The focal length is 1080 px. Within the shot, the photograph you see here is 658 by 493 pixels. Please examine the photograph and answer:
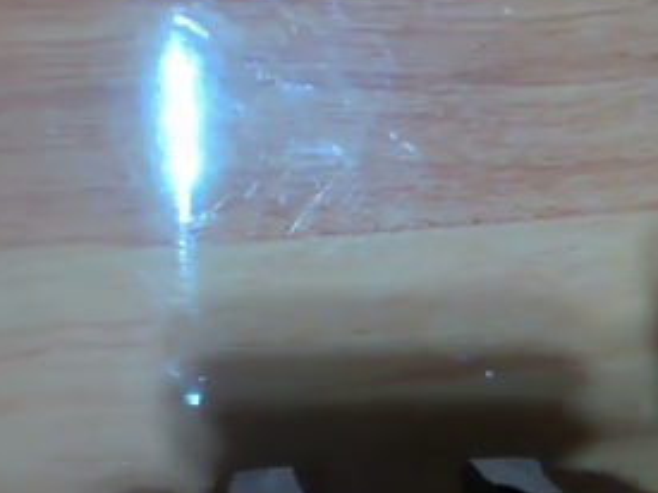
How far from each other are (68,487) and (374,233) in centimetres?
9.3

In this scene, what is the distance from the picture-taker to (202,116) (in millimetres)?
251

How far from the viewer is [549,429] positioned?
0.262 m

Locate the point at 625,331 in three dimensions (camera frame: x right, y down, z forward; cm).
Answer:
(6.8, 2.0, 26.4)

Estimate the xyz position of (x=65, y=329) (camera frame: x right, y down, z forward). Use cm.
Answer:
(-6.1, 1.9, 24.9)

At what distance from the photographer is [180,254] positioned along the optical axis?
0.251 m

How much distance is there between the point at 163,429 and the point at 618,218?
11.7 centimetres

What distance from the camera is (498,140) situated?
0.259 meters

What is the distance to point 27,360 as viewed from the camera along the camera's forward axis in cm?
24.8

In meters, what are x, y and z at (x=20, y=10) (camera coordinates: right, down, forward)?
(-0.071, -0.055, 0.246)

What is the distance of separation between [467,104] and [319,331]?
0.063 m

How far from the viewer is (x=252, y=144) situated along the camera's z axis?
0.253 m

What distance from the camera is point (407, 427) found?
0.258 metres

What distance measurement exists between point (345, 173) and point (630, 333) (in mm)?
76

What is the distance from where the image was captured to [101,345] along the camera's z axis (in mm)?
250

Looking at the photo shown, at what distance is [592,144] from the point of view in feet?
0.859

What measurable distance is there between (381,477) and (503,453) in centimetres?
2.9

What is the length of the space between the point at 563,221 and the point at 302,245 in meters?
0.061
